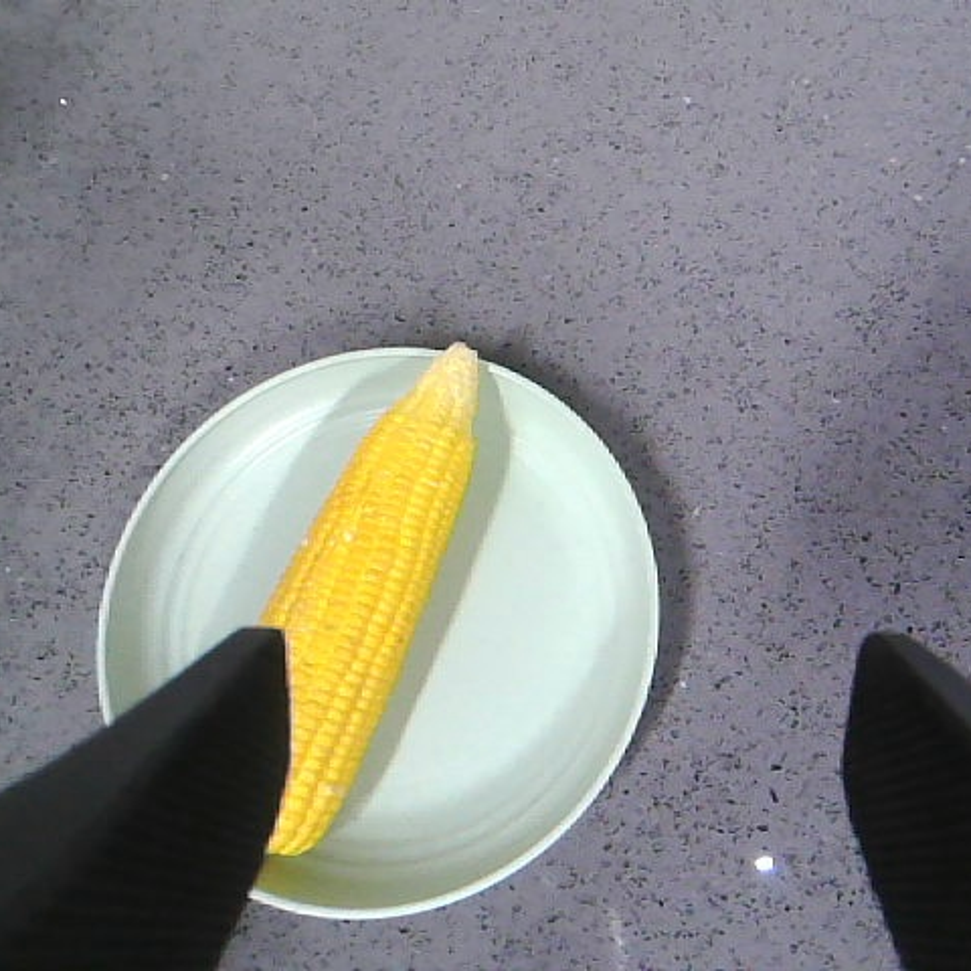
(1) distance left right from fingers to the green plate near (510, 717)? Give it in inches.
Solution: Left 0.8 in
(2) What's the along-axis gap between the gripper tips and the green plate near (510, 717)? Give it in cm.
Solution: 18.8 cm
